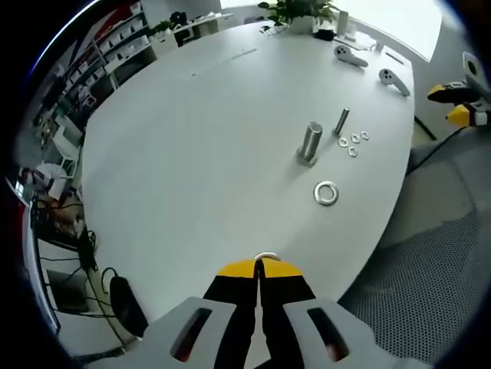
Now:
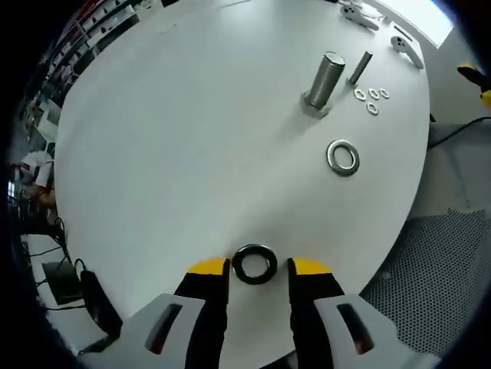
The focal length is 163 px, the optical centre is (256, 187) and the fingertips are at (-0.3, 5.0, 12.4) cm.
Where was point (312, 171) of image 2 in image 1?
[302, 207]
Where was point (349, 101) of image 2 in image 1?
[334, 149]
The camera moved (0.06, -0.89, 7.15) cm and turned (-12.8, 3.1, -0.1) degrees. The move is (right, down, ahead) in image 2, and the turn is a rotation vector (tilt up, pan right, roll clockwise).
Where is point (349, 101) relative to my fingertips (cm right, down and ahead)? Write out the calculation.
In image 1: (334, 149)
Lens distortion: too large to triangulate
Depth by eye ≈ 15.2 cm
Right of the camera ≈ 11.2 cm
Down from the camera ≈ -10.3 cm
From the fingertips = (right, down, depth) - fingertips = (11.2, -10.3, 15.2) - (-0.3, 5.0, 12.4) = (11.5, -15.3, 2.8) cm
Is that point where the fingertips would close? no
